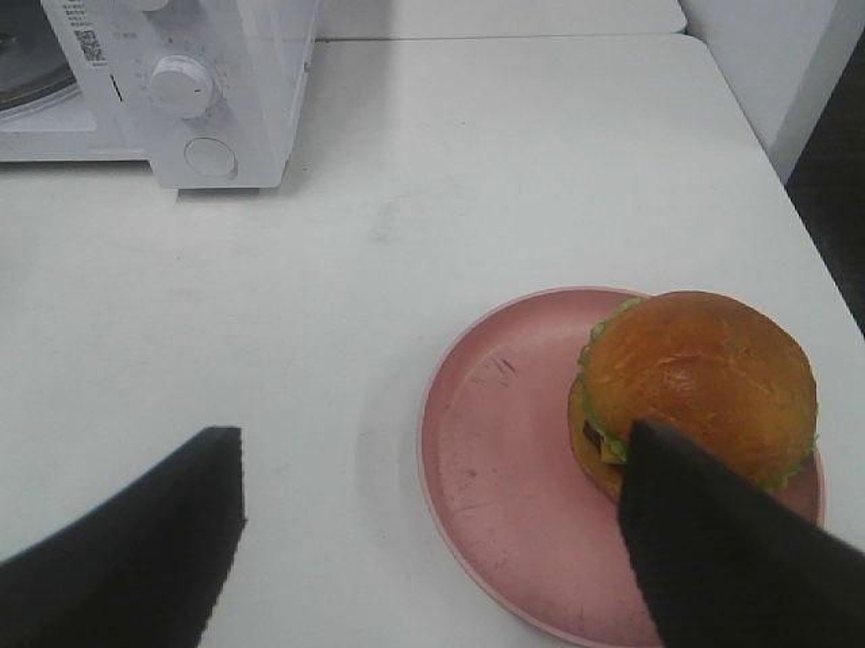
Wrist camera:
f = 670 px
(1) closer to the fingers: the pink plate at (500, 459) or the burger
Solution: burger
